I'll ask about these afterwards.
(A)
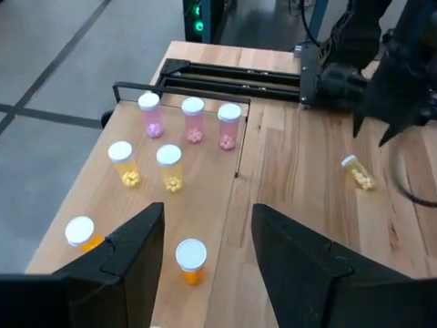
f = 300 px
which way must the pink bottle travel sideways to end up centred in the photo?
right
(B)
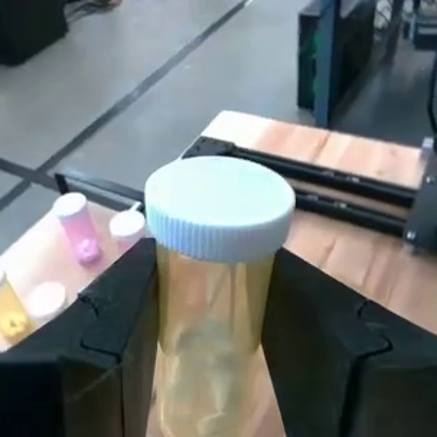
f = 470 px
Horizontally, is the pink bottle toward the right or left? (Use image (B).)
left
